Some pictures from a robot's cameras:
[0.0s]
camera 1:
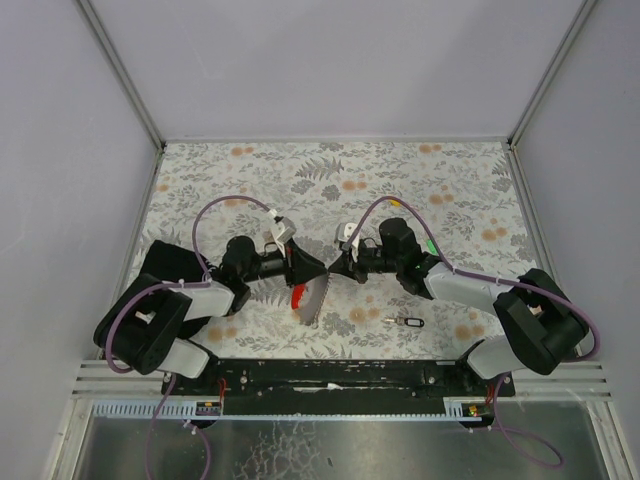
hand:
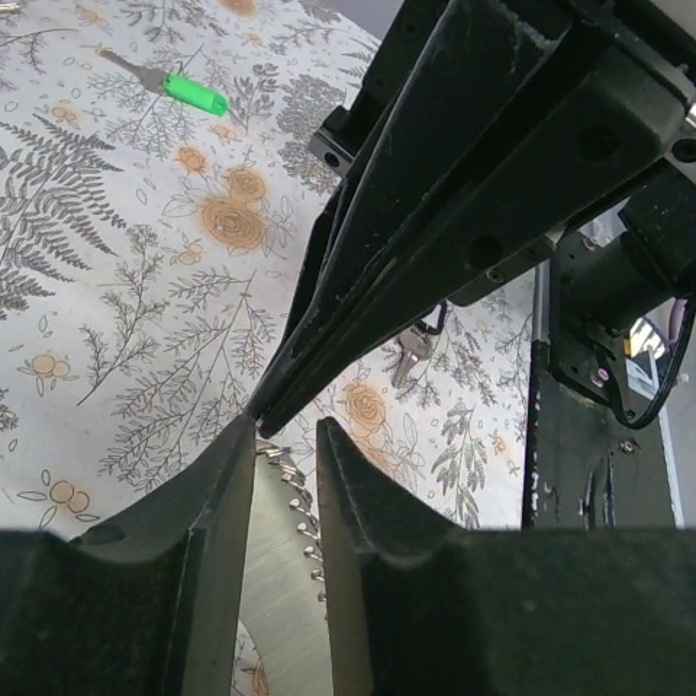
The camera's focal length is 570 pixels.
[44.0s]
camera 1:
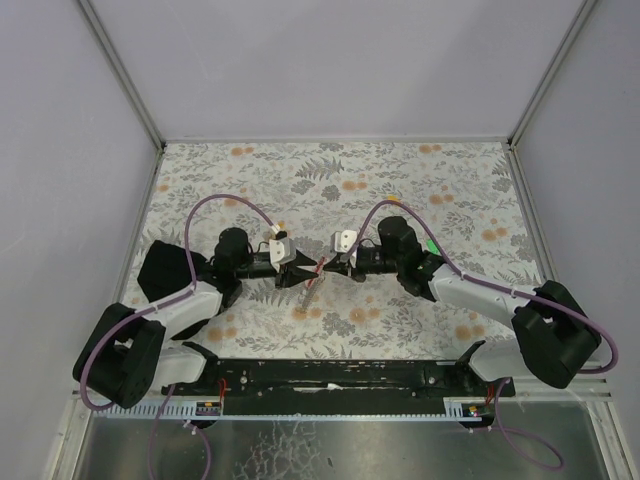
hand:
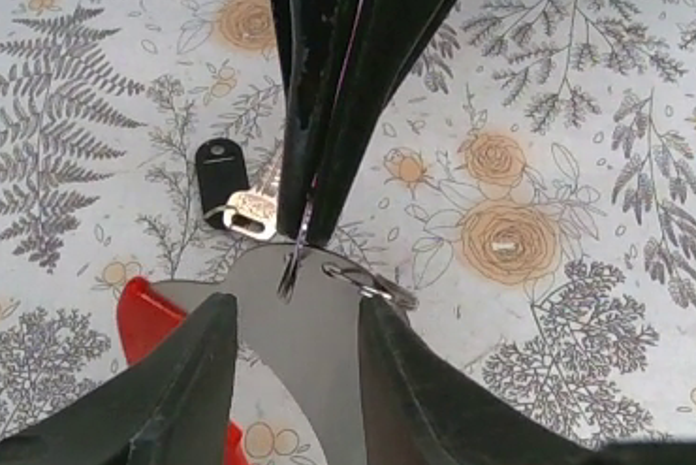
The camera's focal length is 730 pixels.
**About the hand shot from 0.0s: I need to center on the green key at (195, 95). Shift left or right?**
Left.

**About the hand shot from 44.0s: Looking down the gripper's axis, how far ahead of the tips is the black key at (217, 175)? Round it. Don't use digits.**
Fourteen centimetres.

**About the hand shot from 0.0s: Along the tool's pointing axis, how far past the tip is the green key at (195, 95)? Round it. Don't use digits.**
Thirty-two centimetres.

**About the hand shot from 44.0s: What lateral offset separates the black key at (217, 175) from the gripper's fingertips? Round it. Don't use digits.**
Left by four centimetres.

